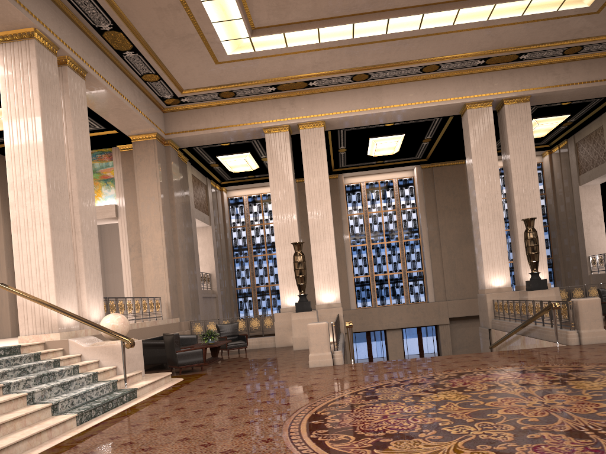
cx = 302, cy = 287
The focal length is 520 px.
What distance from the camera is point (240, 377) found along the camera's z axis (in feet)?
30.2

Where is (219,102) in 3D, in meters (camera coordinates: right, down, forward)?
(-2.41, -5.34, 15.09)

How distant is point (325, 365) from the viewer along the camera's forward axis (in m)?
9.59

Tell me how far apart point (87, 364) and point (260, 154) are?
1170 centimetres

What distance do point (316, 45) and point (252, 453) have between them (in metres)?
10.8

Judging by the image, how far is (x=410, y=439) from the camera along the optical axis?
173 inches

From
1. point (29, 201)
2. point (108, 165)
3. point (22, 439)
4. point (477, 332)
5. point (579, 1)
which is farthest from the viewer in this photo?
point (477, 332)

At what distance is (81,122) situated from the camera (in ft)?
34.1

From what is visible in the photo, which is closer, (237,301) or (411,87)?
(411,87)

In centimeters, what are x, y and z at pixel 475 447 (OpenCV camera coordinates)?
(133, 124, 401)

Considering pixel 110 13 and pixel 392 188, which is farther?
pixel 392 188

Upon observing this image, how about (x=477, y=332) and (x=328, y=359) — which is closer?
(x=328, y=359)

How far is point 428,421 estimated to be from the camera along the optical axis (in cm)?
495

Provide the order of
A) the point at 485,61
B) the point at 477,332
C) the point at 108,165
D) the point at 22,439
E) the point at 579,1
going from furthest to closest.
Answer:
the point at 477,332 → the point at 108,165 → the point at 485,61 → the point at 579,1 → the point at 22,439

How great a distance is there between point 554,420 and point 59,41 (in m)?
10.1

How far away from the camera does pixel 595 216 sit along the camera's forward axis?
18.9 metres

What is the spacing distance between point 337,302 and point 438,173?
30.8 ft

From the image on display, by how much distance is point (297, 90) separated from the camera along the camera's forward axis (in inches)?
585

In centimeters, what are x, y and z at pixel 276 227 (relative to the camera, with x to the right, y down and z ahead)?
(-76, -172, 1509)

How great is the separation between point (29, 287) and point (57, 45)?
14.8 ft

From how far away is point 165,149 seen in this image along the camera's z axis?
15408 mm

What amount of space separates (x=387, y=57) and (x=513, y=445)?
1192 cm

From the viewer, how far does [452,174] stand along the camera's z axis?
2130 centimetres
